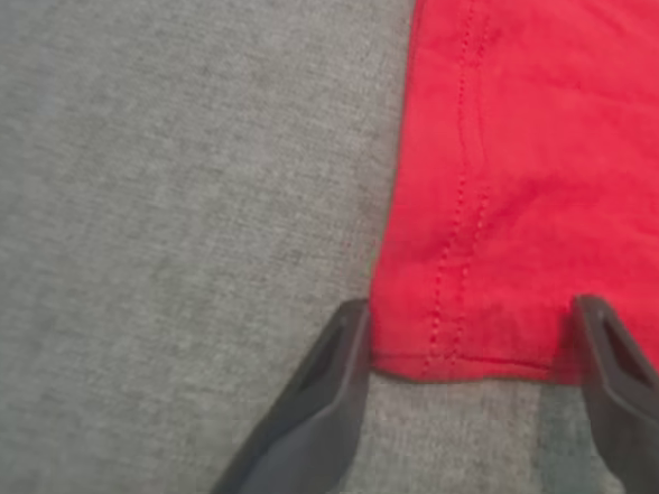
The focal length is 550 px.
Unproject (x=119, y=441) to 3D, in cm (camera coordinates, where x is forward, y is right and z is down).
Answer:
(9.9, -3.3, 3.2)

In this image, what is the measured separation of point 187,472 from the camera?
96 mm

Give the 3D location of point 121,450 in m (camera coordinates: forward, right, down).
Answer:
(0.098, -0.033, 0.033)

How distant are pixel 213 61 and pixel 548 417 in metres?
0.111

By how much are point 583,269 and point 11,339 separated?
0.105 m

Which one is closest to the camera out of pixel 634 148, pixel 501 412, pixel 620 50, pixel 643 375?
pixel 643 375

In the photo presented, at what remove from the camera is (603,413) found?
0.076 m

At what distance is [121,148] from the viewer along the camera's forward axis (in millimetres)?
128

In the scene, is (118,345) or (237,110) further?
(237,110)

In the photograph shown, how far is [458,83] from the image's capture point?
0.135 meters

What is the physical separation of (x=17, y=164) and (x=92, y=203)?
0.018 meters

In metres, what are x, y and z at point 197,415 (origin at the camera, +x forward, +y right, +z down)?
(0.100, -0.022, 0.029)

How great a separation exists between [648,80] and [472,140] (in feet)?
0.201

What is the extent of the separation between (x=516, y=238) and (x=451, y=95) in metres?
0.042

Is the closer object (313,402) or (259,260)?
(313,402)

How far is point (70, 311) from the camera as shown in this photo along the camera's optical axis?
4.33 inches

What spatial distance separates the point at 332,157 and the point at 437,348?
50 millimetres

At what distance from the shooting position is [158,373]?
0.104 meters

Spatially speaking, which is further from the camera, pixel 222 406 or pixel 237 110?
pixel 237 110

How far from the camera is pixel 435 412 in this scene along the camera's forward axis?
9.6 centimetres

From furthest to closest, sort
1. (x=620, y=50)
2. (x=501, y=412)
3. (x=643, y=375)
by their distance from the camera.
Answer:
(x=620, y=50) > (x=501, y=412) > (x=643, y=375)

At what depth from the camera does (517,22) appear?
0.148m

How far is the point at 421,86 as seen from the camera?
134mm
